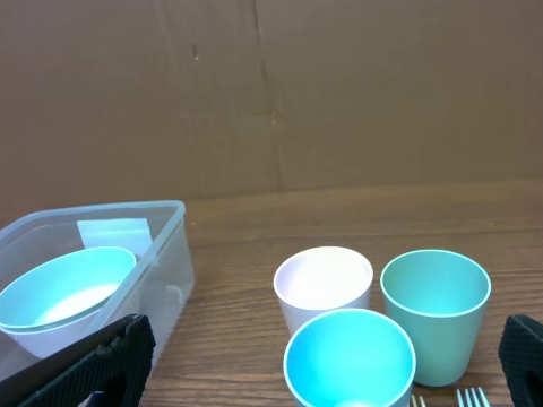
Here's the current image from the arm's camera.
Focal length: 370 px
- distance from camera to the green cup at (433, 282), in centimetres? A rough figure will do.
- 31 cm
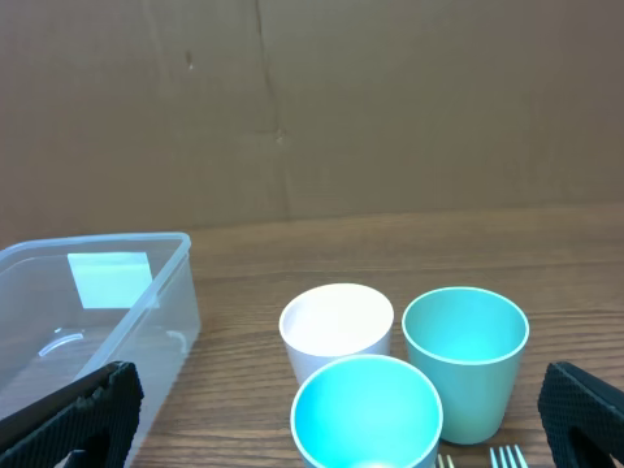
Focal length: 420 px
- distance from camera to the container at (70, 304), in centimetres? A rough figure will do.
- 42 cm
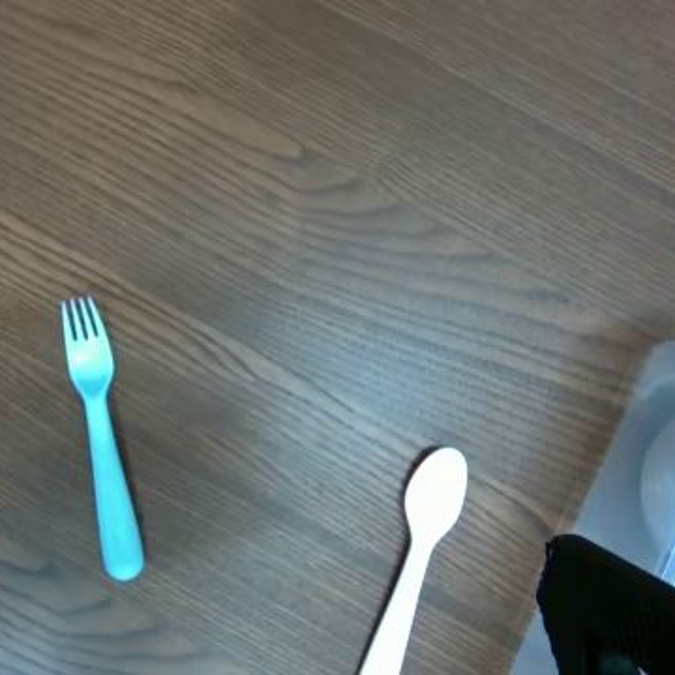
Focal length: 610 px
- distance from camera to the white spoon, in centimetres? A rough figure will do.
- 35 cm
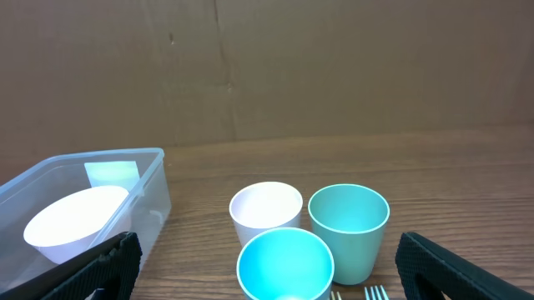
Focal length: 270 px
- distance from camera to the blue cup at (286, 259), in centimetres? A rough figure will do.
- 25 cm
